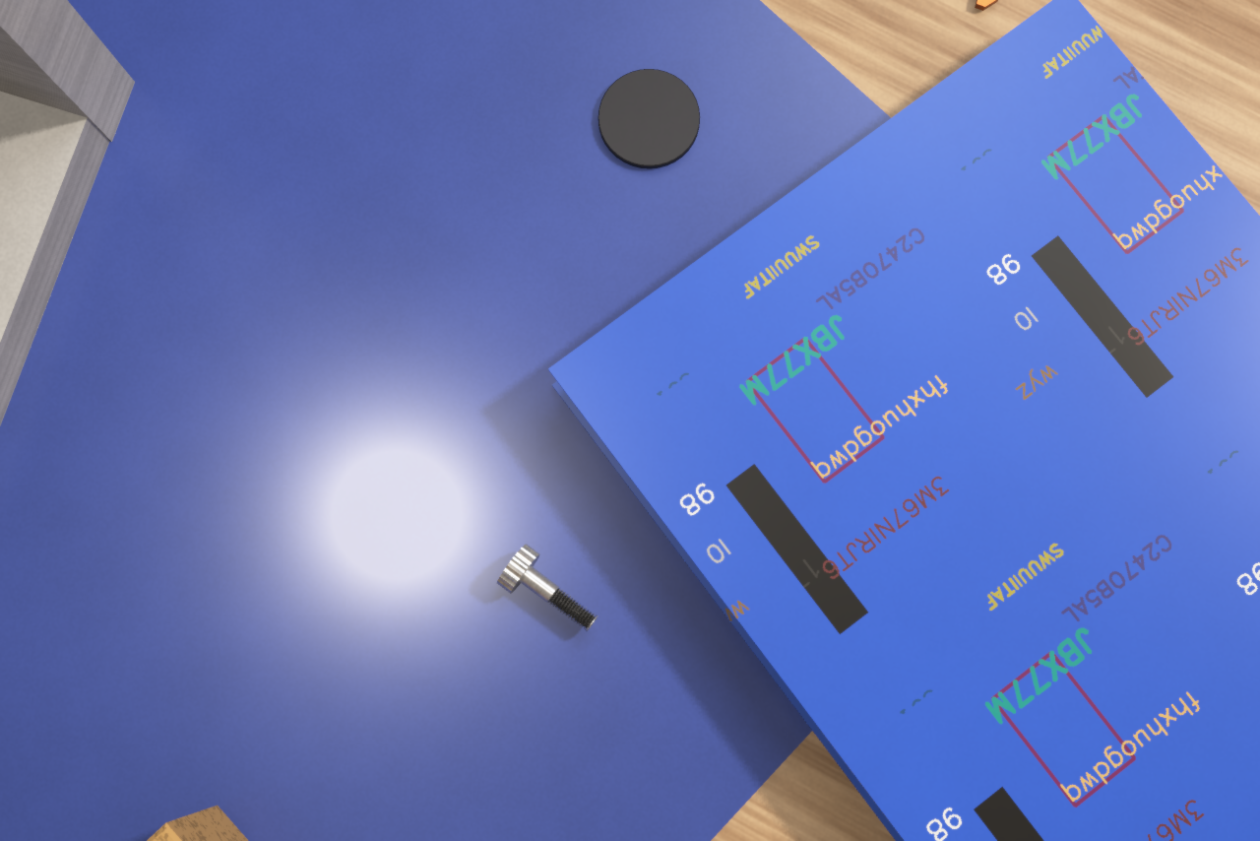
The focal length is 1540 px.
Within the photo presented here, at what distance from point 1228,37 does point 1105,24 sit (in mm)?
26

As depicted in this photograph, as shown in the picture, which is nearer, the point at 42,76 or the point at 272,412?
the point at 42,76

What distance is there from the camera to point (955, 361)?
0.30 m

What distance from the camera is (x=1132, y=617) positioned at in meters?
0.29

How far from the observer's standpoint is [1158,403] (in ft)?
0.97

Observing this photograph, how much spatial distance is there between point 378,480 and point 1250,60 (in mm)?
203

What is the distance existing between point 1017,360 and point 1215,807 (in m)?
0.09

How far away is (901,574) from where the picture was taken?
0.29 m

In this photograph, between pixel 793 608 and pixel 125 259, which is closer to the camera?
pixel 793 608

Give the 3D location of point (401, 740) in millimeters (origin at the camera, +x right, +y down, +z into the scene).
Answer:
(-45, 63, 301)

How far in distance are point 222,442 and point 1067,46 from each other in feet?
0.61

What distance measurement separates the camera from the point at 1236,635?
0.29 metres

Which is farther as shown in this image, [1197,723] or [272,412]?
[272,412]

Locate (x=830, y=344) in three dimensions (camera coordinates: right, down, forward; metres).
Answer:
(0.039, -0.015, 0.296)

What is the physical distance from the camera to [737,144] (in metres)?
0.32

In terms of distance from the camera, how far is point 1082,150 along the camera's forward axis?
303 mm

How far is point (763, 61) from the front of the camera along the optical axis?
32.4 centimetres
